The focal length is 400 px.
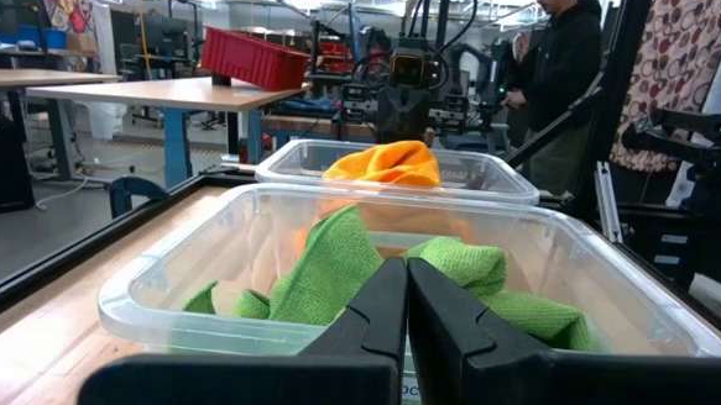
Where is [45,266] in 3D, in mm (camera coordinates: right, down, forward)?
(-343, 69, 441)

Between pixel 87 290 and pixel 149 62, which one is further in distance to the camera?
pixel 149 62

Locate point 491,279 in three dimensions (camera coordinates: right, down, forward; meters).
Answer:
(0.068, 0.040, 0.204)

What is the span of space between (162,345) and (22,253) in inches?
110.81

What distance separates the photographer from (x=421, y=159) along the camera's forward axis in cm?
37.8

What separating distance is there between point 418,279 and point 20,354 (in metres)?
0.39

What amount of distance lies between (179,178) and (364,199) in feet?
5.55

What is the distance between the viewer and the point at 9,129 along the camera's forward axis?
2741mm

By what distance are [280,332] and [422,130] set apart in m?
0.43

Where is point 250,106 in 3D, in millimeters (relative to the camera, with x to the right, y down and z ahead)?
(-400, -349, 1476)

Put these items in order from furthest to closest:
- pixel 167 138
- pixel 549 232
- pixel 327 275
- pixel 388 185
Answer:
pixel 167 138 > pixel 388 185 > pixel 549 232 > pixel 327 275

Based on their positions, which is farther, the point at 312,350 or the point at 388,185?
the point at 388,185

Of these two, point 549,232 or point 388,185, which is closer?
point 549,232

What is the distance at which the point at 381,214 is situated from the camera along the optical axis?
301 millimetres

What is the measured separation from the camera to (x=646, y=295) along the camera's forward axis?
17.5cm

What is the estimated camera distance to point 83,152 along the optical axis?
3846mm

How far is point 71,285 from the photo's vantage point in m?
0.42

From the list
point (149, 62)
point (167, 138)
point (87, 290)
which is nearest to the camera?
point (87, 290)

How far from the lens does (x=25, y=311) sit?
377 mm

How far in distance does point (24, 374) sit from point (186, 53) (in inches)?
175.84

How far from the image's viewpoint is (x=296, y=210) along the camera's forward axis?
0.31m

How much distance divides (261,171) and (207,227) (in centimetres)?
10.3

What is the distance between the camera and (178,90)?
167.5 centimetres
